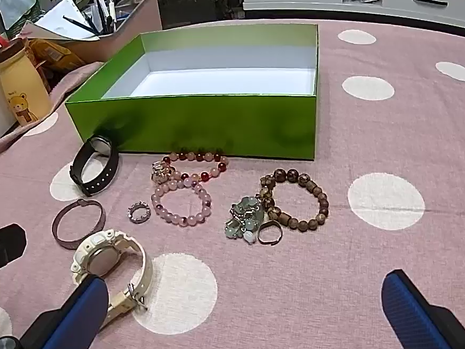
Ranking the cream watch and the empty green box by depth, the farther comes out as the empty green box.
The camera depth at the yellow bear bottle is 0.408 m.
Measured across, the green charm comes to 0.029 m.
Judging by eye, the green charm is 0.268 m from the camera.
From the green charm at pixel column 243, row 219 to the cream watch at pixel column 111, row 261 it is 0.115 m.
